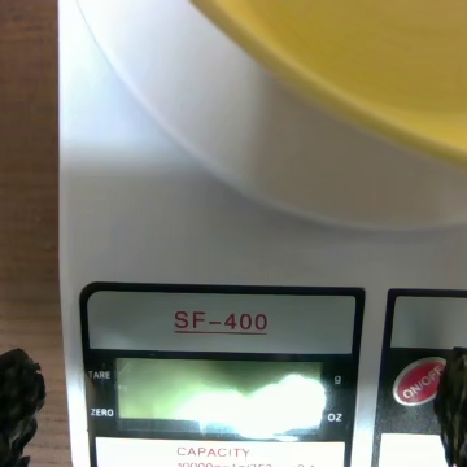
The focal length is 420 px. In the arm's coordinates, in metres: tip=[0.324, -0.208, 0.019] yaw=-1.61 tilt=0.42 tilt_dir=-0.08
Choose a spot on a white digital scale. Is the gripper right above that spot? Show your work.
White digital scale: at (265, 324)
Going straight down, the gripper lands at: (240, 370)
Offset right in the image: about 0.006 m
Offset up in the image: about 0.011 m
Image right, in the arm's axes = (cos(yaw), sin(yaw)) = (cos(-1.61), sin(-1.61)) = (-0.039, -0.999)
Image up, in the arm's axes = (-sin(yaw), cos(yaw)) = (0.999, -0.039)
Move = offset right * image right + offset up * image up = 0.006 * (-0.039, -0.999) + 0.011 * (0.999, -0.039) = (0.011, -0.006) m
Goal = tip + move = (0.324, -0.208) + (0.011, -0.006) = (0.335, -0.214) m
Length of the move = sqrt(0.011^2 + (-0.006)^2) = 0.013 m
Lined up (within 0.02 m)? 0.013 < 0.02, so yes
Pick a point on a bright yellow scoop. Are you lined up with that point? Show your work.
Bright yellow scoop: at (446, 71)
Going straight down, the gripper lands at: (240, 370)
Offset right in the image: about 0.039 m
Offset up in the image: about 0.066 m
Image right, in the arm's axes = (cos(yaw), sin(yaw)) = (cos(-1.61), sin(-1.61)) = (-0.039, -0.999)
Image up, in the arm's axes = (-sin(yaw), cos(yaw)) = (0.999, -0.039)
Move = offset right * image right + offset up * image up = 0.039 * (-0.039, -0.999) + 0.066 * (0.999, -0.039) = (0.064, -0.042) m
Goal = tip + move = (0.324, -0.208) + (0.064, -0.042) = (0.388, -0.250) m
Length of the move = sqrt(0.064^2 + (-0.042)^2) = 0.077 m
Lined up (within 0.02 m)? 0.077 >= 0.02, so no
